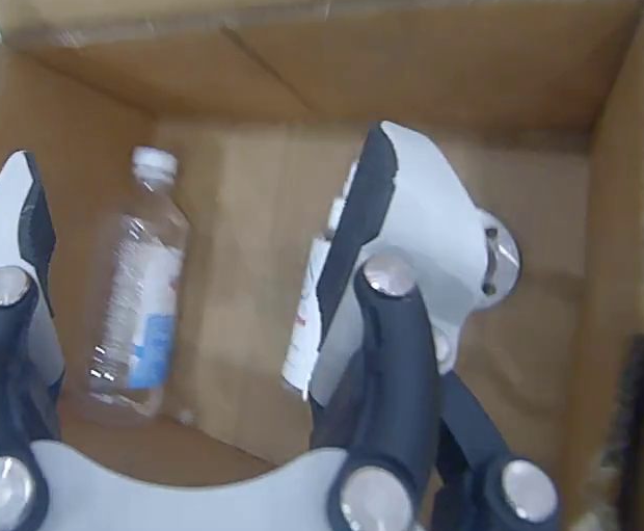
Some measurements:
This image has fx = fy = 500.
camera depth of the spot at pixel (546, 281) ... 289 millimeters
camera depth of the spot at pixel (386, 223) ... 95 millimeters
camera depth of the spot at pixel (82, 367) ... 328 millimeters
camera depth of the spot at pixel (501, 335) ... 296 millimeters
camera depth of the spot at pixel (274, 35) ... 196 millimeters
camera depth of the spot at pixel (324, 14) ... 171 millimeters
